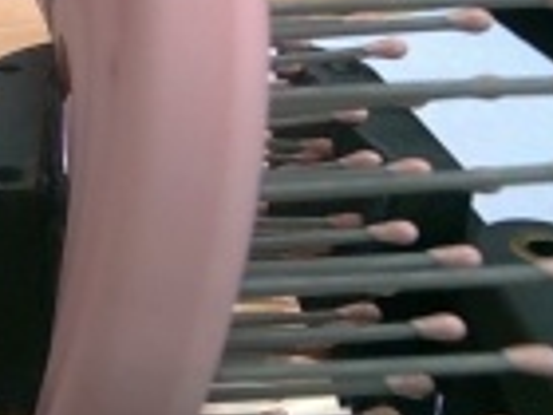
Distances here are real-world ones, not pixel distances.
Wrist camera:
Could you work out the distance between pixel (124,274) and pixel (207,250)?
approx. 0.2 inches
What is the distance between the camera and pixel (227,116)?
approx. 2.1 inches
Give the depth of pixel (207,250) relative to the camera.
approx. 2.2 inches
